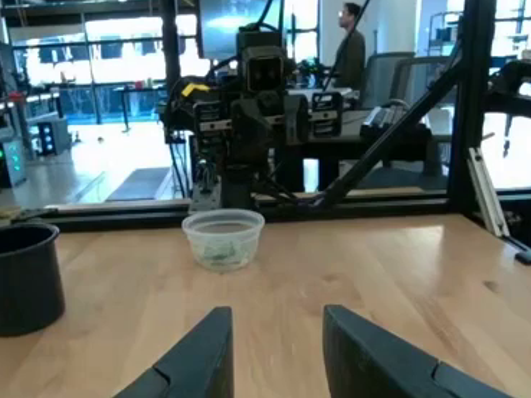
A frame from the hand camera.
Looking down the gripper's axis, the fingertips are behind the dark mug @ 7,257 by 30.6 cm.
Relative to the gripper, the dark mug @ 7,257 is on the left.
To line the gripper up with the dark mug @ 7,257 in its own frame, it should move 22.1 cm to the left and 11.0 cm down.
